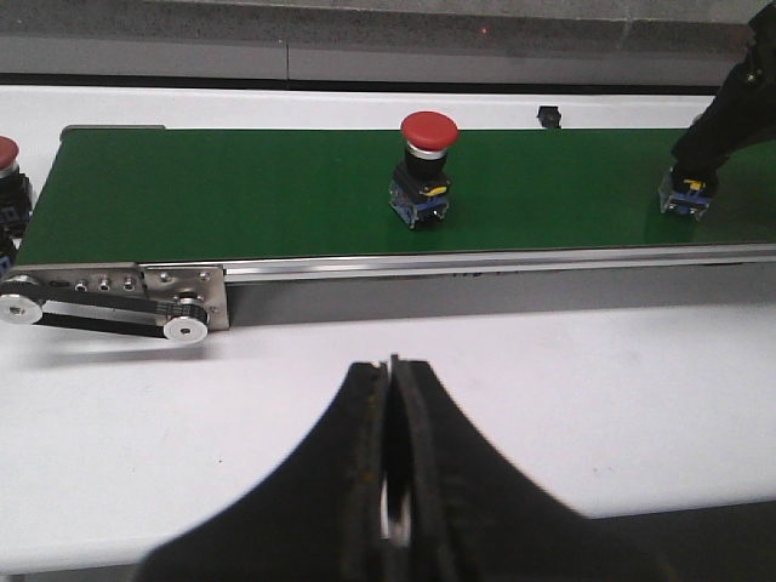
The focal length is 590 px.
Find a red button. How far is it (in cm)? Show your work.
Pixel: (429, 130)
Edges: (401, 131), (457, 131)
Span in the image = 457 - 401 = 56 px
True span ~ 3.6 cm
Distance = focal length * true span / span in the image = 590 * 3.6 / 56 = 37.9 cm
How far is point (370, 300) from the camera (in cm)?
46.7
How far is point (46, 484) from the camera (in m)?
0.35
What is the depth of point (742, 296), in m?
0.50
